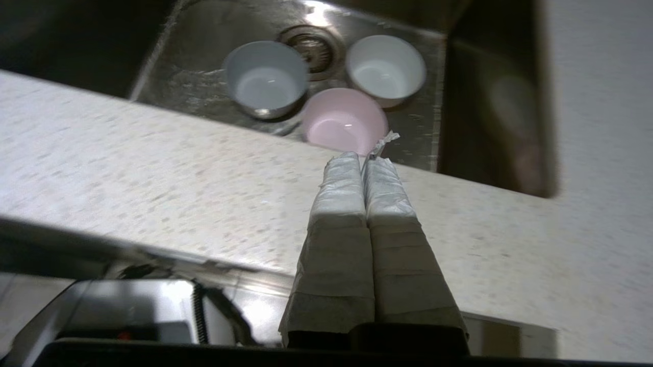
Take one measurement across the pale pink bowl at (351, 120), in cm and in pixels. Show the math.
Physical span ≈ 13.5 cm
Edges: (302, 111), (388, 128)
Span in the image = √((388 − 302)² + (128 − 111)²) = 88 px
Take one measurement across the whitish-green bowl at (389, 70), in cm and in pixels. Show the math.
Physical span ≈ 13.6 cm
Edges: (352, 44), (417, 91)
Span in the image = √((417 − 352)² + (91 − 44)²) = 80 px
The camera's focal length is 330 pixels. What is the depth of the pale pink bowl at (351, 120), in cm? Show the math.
Distance = focal length × physical span / span in the image = 330 × 13.5 / 88 = 50.6 cm
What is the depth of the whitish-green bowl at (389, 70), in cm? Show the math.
Distance = focal length × physical span / span in the image = 330 × 13.6 / 80 = 56.1 cm
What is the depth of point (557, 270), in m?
0.23
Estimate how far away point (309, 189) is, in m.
0.24
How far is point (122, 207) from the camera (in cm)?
21.7
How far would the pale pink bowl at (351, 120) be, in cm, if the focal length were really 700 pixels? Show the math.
Distance = focal length × physical span / span in the image = 700 × 13.5 / 88 = 107.4 cm
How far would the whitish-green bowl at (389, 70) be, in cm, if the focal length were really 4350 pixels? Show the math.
Distance = focal length × physical span / span in the image = 4350 × 13.6 / 80 = 739.5 cm
